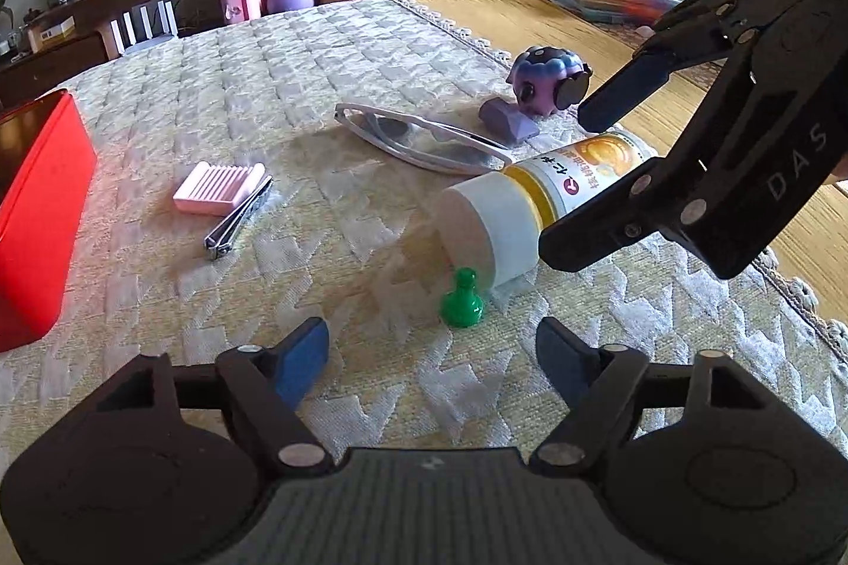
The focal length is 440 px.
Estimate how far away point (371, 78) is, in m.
0.339
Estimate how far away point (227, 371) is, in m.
0.083
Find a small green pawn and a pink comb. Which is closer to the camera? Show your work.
Small green pawn: pixel (461, 309), depth ≈ 16.8 cm
Pink comb: pixel (211, 189), depth ≈ 22.3 cm
Compare the depths: 16.8 < 22.3
Closer to the camera: small green pawn
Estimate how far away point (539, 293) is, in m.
0.183
